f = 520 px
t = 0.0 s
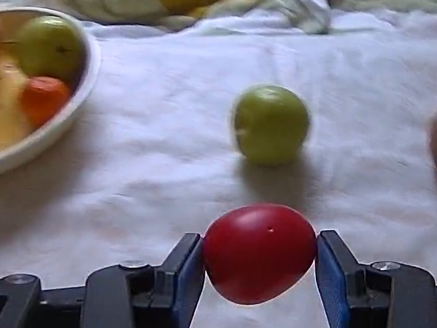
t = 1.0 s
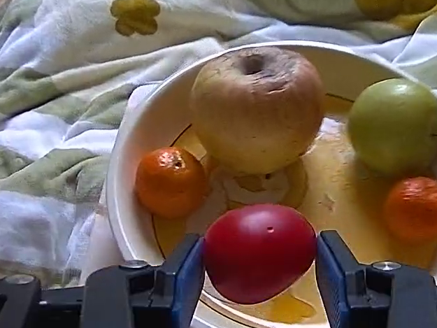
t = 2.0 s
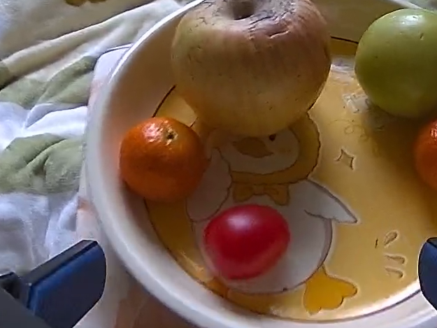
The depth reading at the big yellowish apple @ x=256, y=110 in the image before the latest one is 24.9 cm.
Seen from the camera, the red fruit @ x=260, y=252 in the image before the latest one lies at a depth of 13.5 cm.
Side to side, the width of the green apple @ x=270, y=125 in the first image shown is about 4.9 cm.
